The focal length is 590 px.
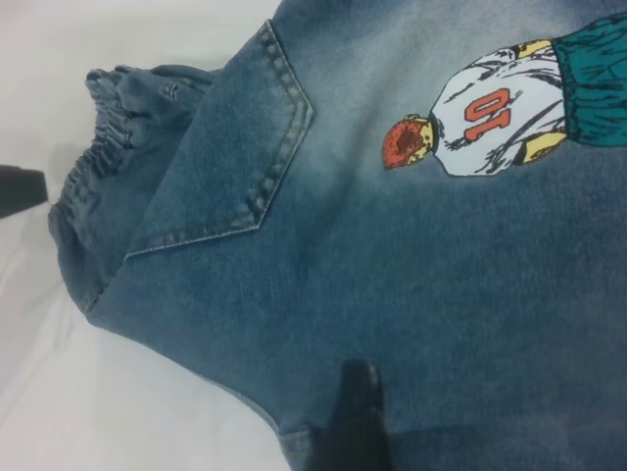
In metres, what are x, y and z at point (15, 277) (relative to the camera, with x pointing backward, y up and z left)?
(-0.504, -0.031, 0.246)

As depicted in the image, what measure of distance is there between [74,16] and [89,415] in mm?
374

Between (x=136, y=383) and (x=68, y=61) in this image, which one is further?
(x=68, y=61)

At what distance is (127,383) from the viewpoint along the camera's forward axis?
15.70 inches

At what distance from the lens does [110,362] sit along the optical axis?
1.353 feet

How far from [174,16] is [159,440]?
1.127ft

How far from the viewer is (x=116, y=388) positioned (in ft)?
1.32

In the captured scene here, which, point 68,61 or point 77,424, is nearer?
point 77,424

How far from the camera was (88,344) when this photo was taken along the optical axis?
428mm

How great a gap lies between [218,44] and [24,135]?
0.783 feet

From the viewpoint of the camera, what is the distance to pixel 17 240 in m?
0.51

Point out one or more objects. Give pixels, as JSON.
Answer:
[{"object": "pants", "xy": [392, 294]}]

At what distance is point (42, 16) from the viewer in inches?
23.29

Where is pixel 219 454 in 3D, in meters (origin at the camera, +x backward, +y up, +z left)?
(-0.329, -0.118, 0.048)

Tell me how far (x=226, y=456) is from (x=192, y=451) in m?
0.03

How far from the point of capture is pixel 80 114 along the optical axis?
1.730 ft

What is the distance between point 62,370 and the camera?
43.8cm
